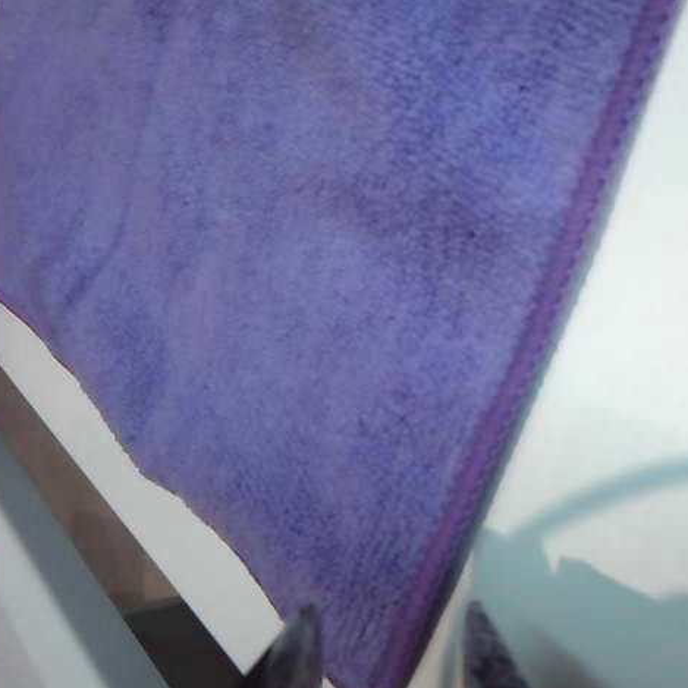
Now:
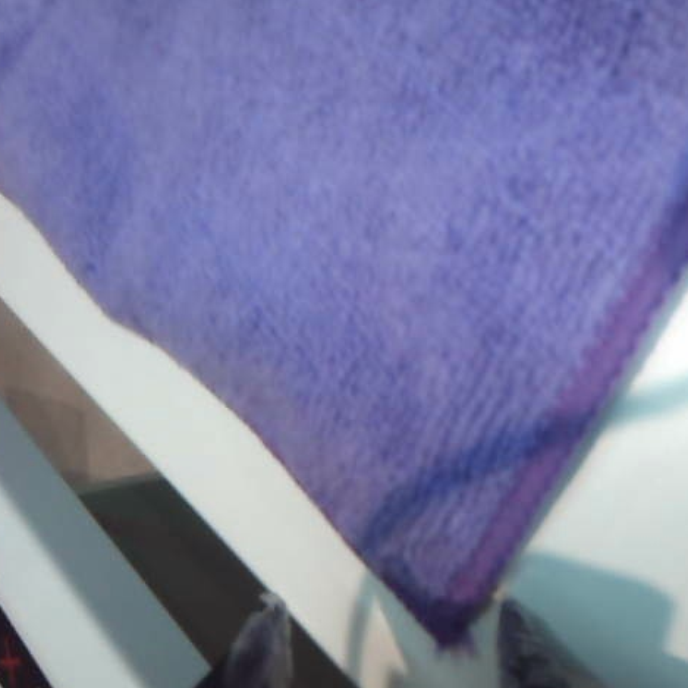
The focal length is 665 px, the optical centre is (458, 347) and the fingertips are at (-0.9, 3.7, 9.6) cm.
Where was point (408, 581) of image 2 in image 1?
[343, 678]
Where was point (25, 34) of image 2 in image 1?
[97, 268]
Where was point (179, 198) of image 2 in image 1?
[196, 389]
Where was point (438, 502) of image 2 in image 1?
[356, 616]
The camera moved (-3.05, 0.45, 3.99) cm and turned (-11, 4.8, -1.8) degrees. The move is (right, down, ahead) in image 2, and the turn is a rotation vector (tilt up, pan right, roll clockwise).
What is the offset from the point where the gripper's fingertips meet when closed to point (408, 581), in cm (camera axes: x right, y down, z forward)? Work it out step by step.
In image 1: (343, 678)
Lens distortion: small
Without the rotation = (343, 678) rotated by (11, -4.8, 1.8) degrees = (287, 531)
Shift in x = 287 - 408 = -121 px
Pixels from centre = 287 - 458 = -171 px
Depth = (focal length * move right - pixels from centre * move ahead) / shift = (665 * (-3.05) - (-171) * 3.99) / (-121) = (-2028.25 - (-682.29)) / (-121) = -1345.96 / (-121) = 11.1 cm
Right of the camera = (x - centre x) * depth / focal length = (408 - 458) * 11.1 / 665 = -0.8 cm
Down from the camera = (y - centre y) * depth / focal length = (581 - 347) * 11.1 / 665 = 3.9 cm
Offset = (right, down, depth) - fingertips = (-0.8, 3.9, 11.1) - (-0.9, 3.7, 9.6) = (0.1, 0.2, 1.5) cm
Between the fingers? maybe
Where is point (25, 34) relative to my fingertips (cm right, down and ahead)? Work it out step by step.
In image 1: (97, 268)
Lens distortion: small
Without the rotation = (97, 268) rotated by (11, -4.8, 1.8) degrees = (7, 112)
Shift in y = 112 - 34 = 78 px
Pixels from centre = 112 - 347 = -235 px
Depth = (focal length * move down - pixels from centre * move ahead) / shift = (665 * 0.45 - (-235) * 3.99) / 78 = (299.25 - (-937.65)) / 78 = 1236.9 / 78 = 15.9 cm
Right of the camera = (x - centre x) * depth / focal length = (25 - 458) * 15.9 / 665 = -10.4 cm
Down from the camera = (y - centre y) * depth / focal length = (34 - 347) * 15.9 / 665 = -7.5 cm
Offset = (right, down, depth) - fingertips = (-10.4, -7.5, 15.9) - (-0.9, 3.7, 9.6) = (-9.5, -11.2, 6.3) cm
Between the fingers? no
